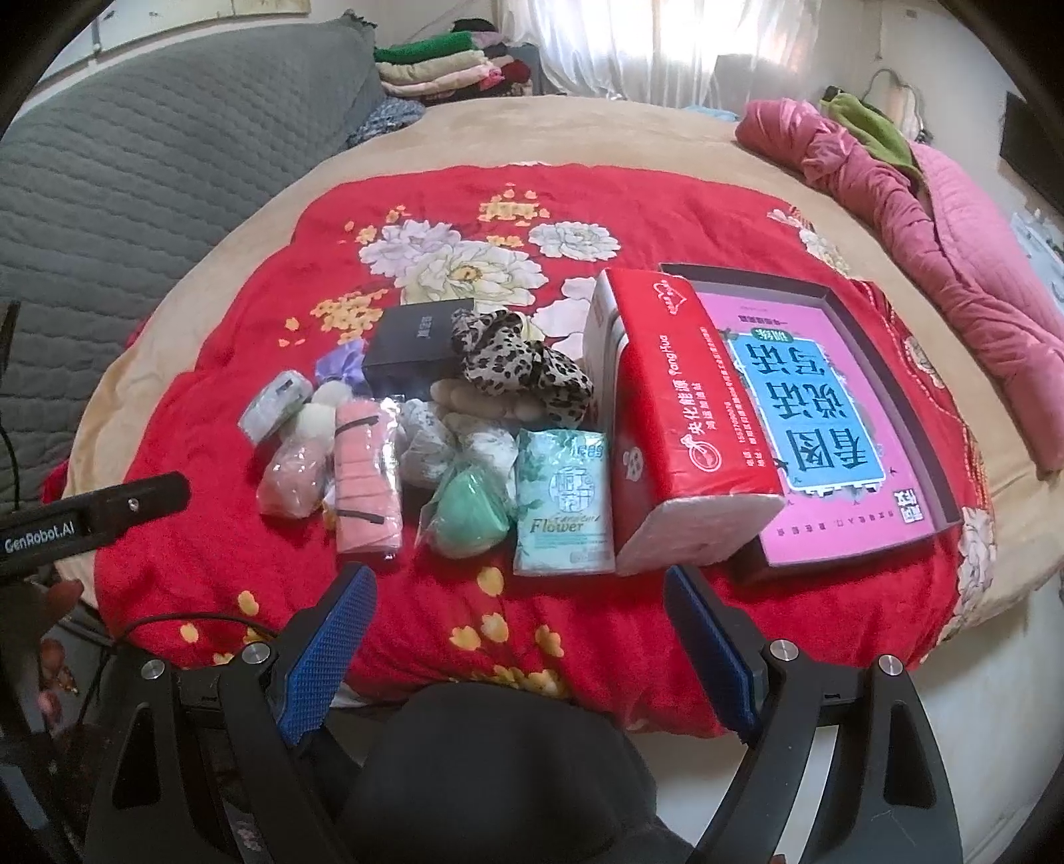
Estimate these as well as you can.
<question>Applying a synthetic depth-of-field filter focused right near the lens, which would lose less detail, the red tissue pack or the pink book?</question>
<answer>the red tissue pack</answer>
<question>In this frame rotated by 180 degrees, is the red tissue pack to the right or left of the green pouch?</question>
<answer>left</answer>
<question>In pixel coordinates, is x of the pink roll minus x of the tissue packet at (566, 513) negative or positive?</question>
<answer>negative</answer>
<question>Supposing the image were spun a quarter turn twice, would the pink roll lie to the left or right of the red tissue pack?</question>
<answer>right</answer>
